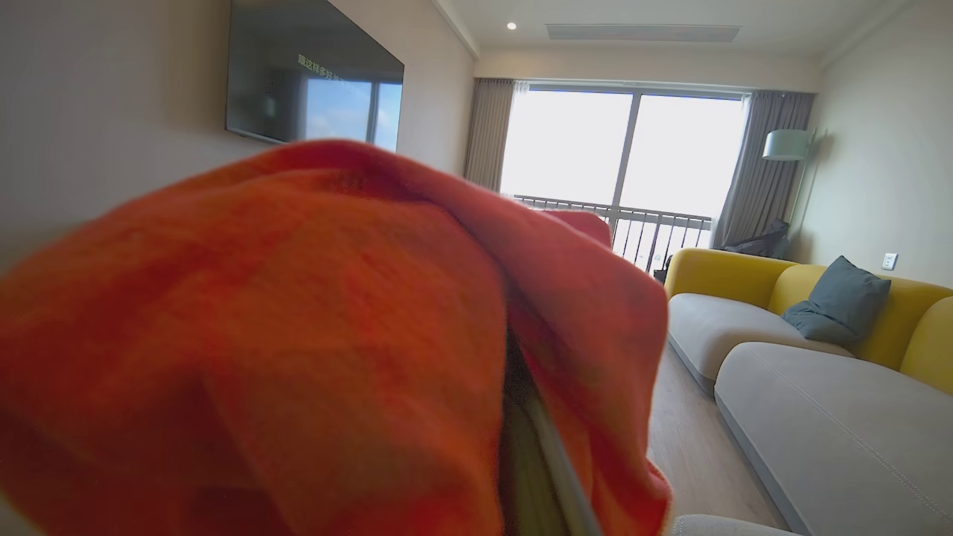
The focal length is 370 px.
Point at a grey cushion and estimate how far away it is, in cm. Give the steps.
Position in the image: (837, 297)
Endpoints: (812, 340), (872, 273)
Apparent size = √((872 − 812)² + (340 − 273)²) = 90 px
Actual size ≈ 33.4 cm
Distance = focal length × actual size / apparent size = 370 × 33.4 / 90 = 137.3 cm
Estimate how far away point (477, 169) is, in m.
3.636
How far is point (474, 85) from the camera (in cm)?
360.9
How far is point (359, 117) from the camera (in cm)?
209.5
